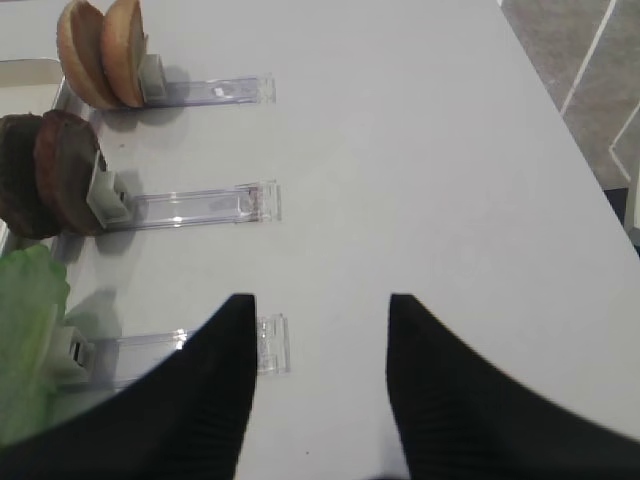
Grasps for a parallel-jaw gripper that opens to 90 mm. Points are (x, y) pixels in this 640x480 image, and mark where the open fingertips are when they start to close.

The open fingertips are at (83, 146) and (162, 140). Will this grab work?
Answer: No

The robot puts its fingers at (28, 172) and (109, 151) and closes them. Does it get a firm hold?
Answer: Yes

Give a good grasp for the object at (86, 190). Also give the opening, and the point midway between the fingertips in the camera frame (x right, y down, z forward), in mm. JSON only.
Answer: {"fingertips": [[27, 167], [109, 159]], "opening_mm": 56, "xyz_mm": [-180, -44, 348]}

